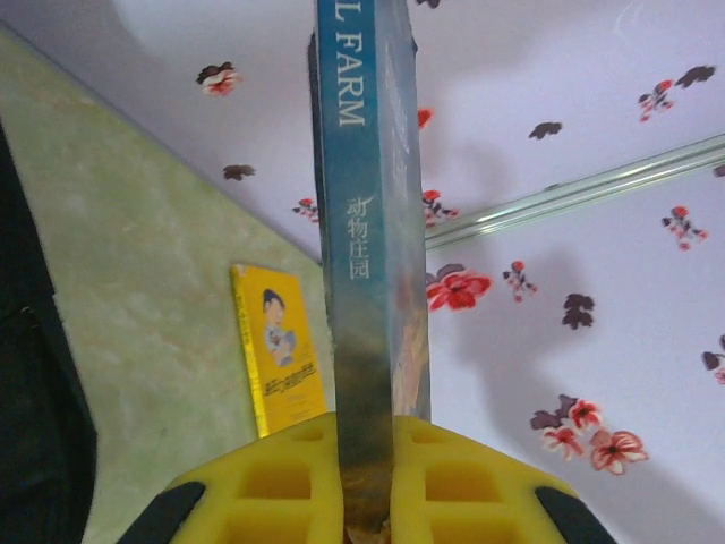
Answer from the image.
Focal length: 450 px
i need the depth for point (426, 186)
26.4 inches
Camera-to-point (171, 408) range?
15.7 inches
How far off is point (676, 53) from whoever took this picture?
19.9 inches
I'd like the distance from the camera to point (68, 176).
14.4 inches
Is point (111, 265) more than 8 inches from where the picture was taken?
yes
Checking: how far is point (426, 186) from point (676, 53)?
13.2 inches
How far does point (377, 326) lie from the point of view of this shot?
2.7 inches
